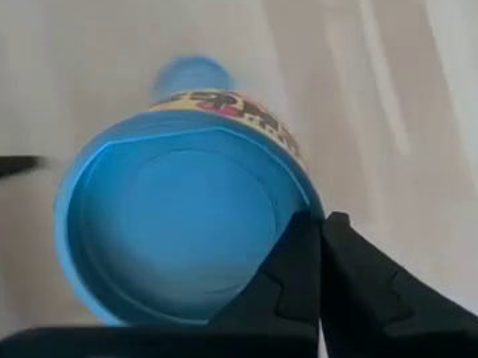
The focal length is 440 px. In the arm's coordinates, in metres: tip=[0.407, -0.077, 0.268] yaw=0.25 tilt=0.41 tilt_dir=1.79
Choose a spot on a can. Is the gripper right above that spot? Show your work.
Can: pixel (174, 228)
Where the gripper would land: (276, 195)
Gap right in the picture ≈ -0.036 m
Gap up in the picture ≈ 0.001 m
Picture right, in the arm's axes = (cos(yaw), sin(yaw)) = (cos(0.25), sin(0.25)) = (0.969, 0.247)
Picture up, in the arm's axes = (-sin(yaw), cos(yaw)) = (-0.247, 0.969)
Move = gap right × picture right + gap up × picture up = -0.036 × (0.969, 0.247) + 0.001 × (-0.247, 0.969) = (-0.035, -0.008) m
New position = tip + move = (0.407, -0.077) + (-0.035, -0.008) = (0.372, -0.085) m
Distance to move = √((-0.035)² + (-0.008)²) = 0.036 m
Lined up (within 0.02 m)? 0.036 ≥ 0.02, so no
